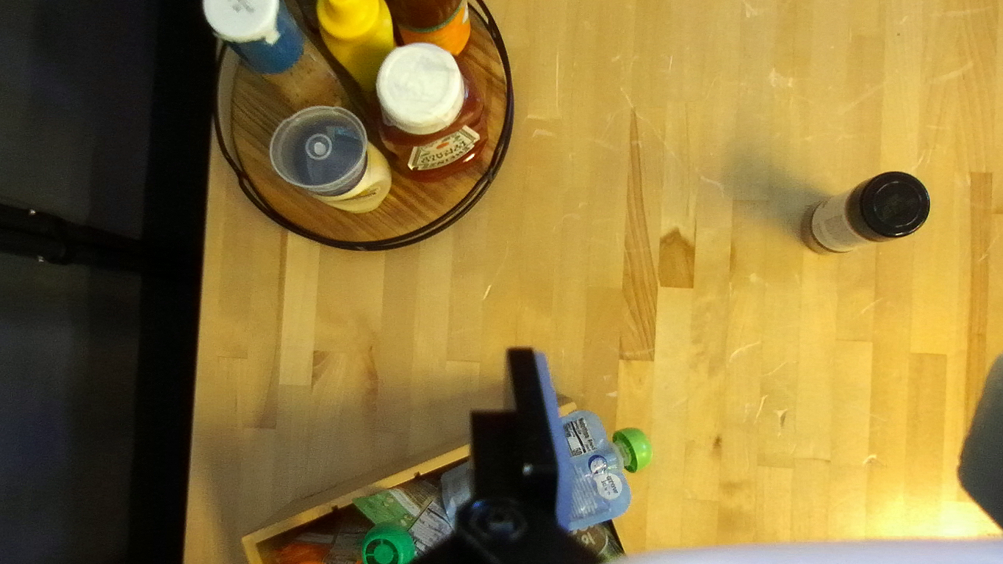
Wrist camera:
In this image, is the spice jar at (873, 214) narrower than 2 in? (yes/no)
Yes
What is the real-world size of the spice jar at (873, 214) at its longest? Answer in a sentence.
That's around 3.9 in.
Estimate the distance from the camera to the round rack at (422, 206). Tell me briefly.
24.6 in.
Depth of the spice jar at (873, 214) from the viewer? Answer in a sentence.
The spice jar at (873, 214) sits about 20.1 in away.
